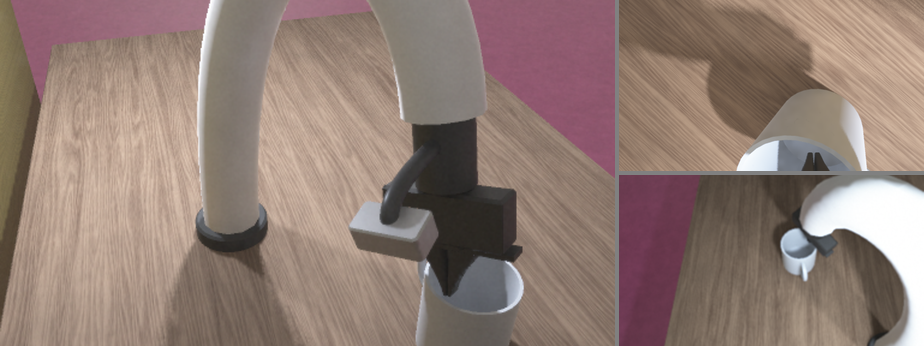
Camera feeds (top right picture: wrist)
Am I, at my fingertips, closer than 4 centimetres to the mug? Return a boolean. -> True
